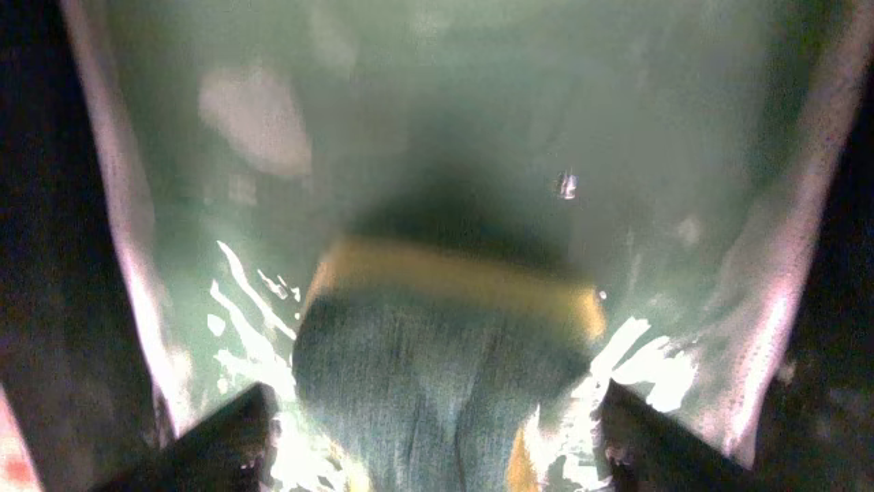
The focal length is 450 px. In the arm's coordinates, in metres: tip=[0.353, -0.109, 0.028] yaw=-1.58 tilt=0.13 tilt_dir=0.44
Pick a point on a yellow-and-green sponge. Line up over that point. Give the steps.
Yellow-and-green sponge: pixel (437, 342)
Going straight down, the gripper lands at: (438, 389)
Offset right in the image ≈ 0.000 m
Offset up in the image ≈ 0.011 m
Image right, in the arm's axes = (cos(yaw), sin(yaw)) = (cos(-1.58), sin(-1.58)) = (-0.009, -1.000)
Image up, in the arm's axes = (-sin(yaw), cos(yaw)) = (1.000, -0.009)
Move = offset right × image right + offset up × image up = 0.000 × (-0.009, -1.000) + 0.011 × (1.000, -0.009) = (0.011, 0.000) m
Target = tip + move = (0.353, -0.109) + (0.011, 0.000) = (0.364, -0.109) m
Length of the move = √(0.011² + 0.000²) = 0.011 m
Lined up before the move (within 0.02 m)? 0.011 < 0.02, so yes
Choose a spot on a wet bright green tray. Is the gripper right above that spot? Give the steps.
Wet bright green tray: pixel (451, 108)
Going straight down, the gripper lands at: (438, 389)
Offset right in the image ≈ 0.001 m
Offset up in the image ≈ 0.060 m
Image right, in the arm's axes = (cos(yaw), sin(yaw)) = (cos(-1.58), sin(-1.58)) = (-0.009, -1.000)
Image up, in the arm's axes = (-sin(yaw), cos(yaw)) = (1.000, -0.009)
Move = offset right × image right + offset up × image up = 0.001 × (-0.009, -1.000) + 0.060 × (1.000, -0.009) = (0.060, -0.002) m
Target = tip + move = (0.353, -0.109) + (0.060, -0.002) = (0.413, -0.111) m
Length of the move = √(0.060² + (-0.002)²) = 0.060 m
Lined up (within 0.02 m)? 0.060 ≥ 0.02, so no
